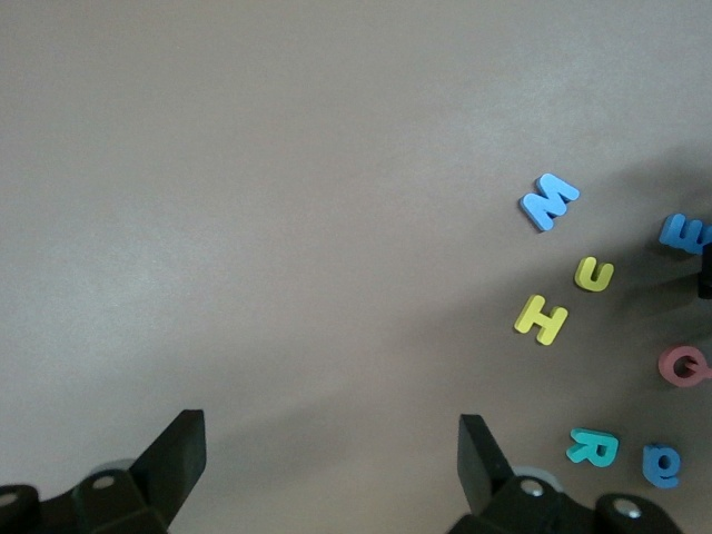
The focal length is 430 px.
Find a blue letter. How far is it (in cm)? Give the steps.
Pixel: (545, 206)
Edge pixels: (532, 218), (564, 181)
Apparent size = sqrt((564 - 532)**2 + (218 - 181)**2) = 49 px
Physical size ~ 3.7 cm
Depth = focal length * physical size / apparent size = 430 * 3.7 / 49 = 32.5 cm
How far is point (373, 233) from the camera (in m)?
0.34
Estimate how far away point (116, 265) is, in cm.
34.4
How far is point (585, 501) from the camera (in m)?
0.35
